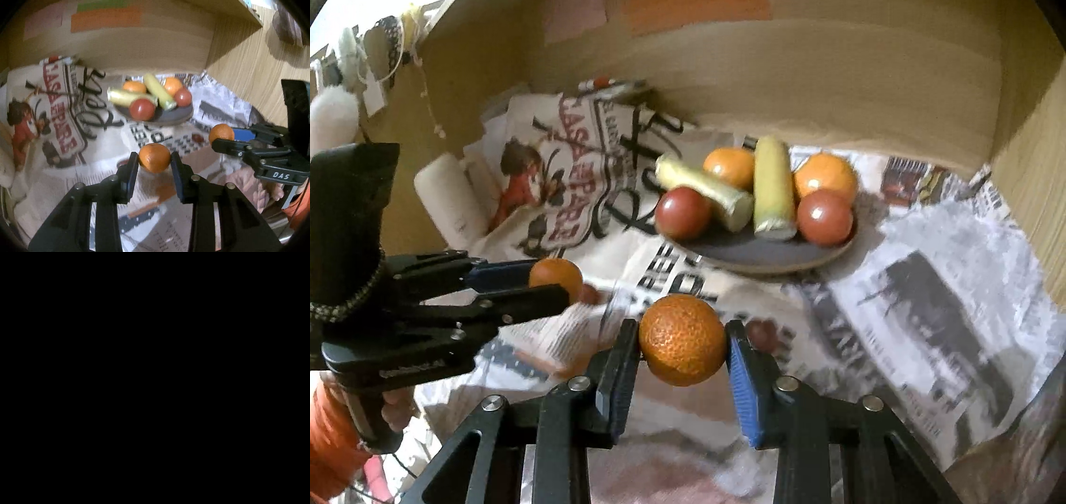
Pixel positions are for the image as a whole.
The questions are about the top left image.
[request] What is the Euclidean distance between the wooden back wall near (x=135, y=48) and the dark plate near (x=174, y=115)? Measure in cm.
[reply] 24.6
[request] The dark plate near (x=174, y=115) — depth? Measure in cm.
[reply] 26.9
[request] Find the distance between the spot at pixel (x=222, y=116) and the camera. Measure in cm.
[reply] 31.1
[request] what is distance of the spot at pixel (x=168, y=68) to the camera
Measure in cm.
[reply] 41.0
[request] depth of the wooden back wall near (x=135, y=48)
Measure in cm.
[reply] 31.4
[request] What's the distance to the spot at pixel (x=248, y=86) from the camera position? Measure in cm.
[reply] 30.3
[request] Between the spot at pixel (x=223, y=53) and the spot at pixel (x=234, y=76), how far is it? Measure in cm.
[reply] 10.7
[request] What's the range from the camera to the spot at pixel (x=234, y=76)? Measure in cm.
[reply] 34.4
